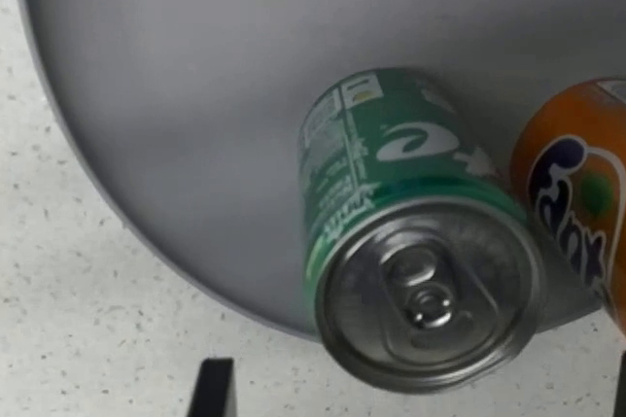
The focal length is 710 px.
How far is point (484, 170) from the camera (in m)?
0.169
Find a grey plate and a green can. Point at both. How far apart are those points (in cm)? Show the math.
Grey plate: pixel (193, 50), depth ≈ 23.0 cm
Green can: pixel (423, 259), depth ≈ 16.0 cm
Offset across the image ≈ 9.5 cm
Depth offset = 23.0 - 16.0 = 7.0 cm
Total distance = √(offset across the image² + depth offset²) = √(9.5² + 7.0²) = 11.8 cm
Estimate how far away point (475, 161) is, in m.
0.170
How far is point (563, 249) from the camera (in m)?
0.219
